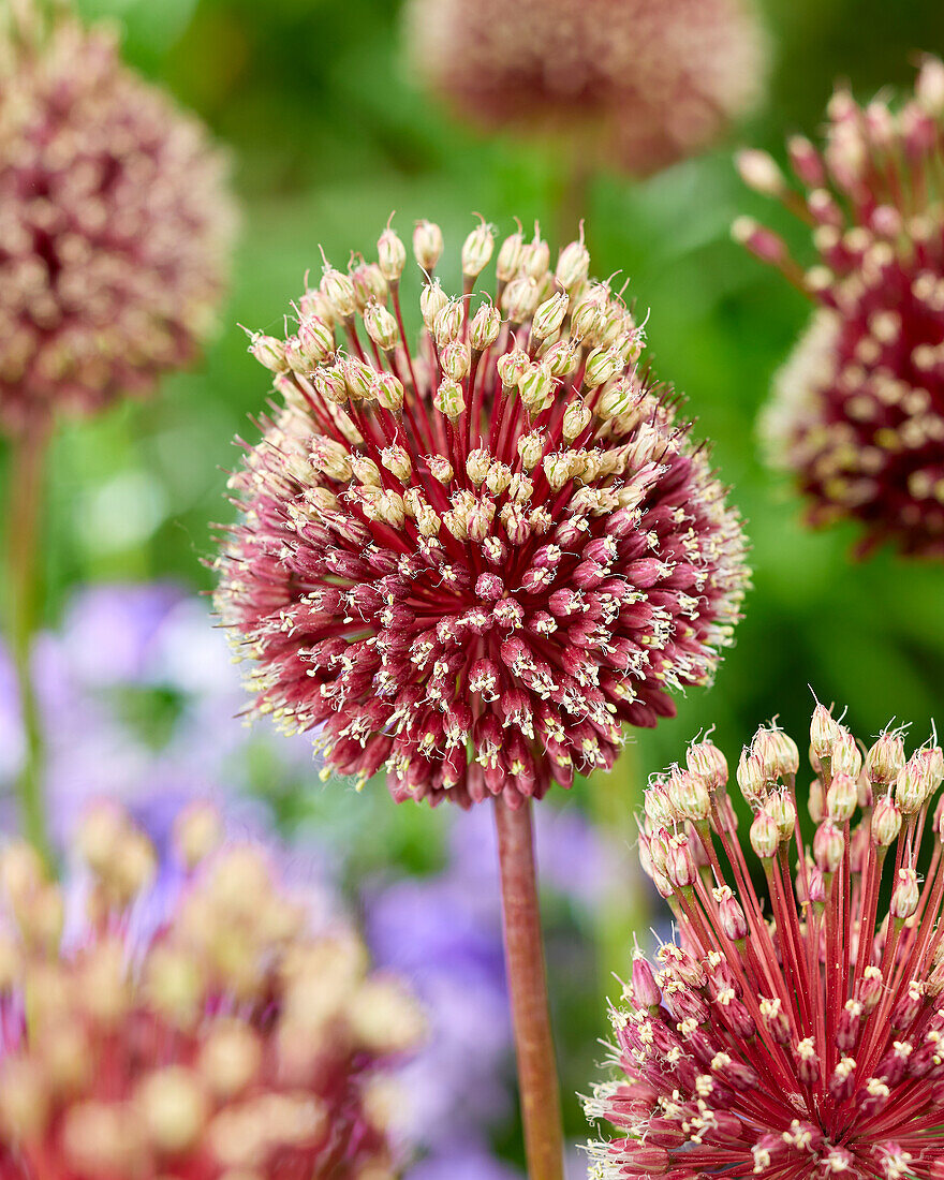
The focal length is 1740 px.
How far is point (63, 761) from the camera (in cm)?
32.1
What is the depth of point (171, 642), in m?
0.326
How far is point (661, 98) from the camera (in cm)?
31.3
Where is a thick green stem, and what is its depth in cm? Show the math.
Position in the image: (28, 613)
Opposite edges: (25, 425), (46, 857)
Size in pixels = sqrt((46 - 25)^2 + (857 - 425)^2) = 433 px
Actual size: about 6.6 cm
Depth = focal length * actual size / size in pixels = 1740 * 6.6 / 433 = 26.5 cm
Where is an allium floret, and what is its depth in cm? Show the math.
Position in the image: (475, 529)
Opposite edges: (433, 226), (509, 802)
Size in pixels = sqrt((509 - 433)^2 + (802 - 226)^2) = 581 px
Actual size: about 5.9 cm
Depth = focal length * actual size / size in pixels = 1740 * 5.9 / 581 = 17.7 cm
